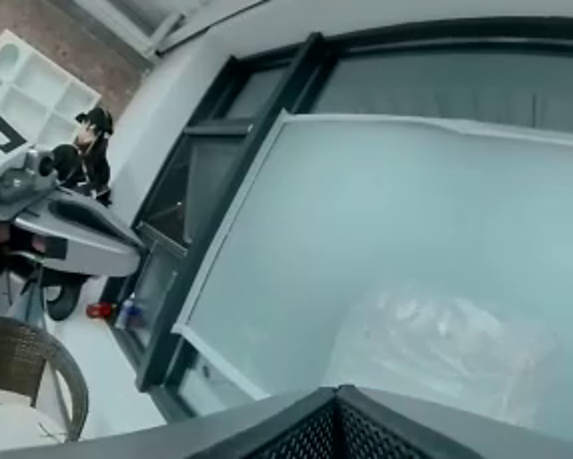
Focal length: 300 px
Operator: hey which is further back, the spot at (105, 235) or the spot at (389, 29)
Robot: the spot at (389, 29)
Operator: Compute the depth of the spot at (345, 75) in camera coordinates. [m]
Robot: 1.59 meters
Operator: Calculate the distance from the spot at (105, 235) to the spot at (181, 109). [m]
Robot: 2.19 meters
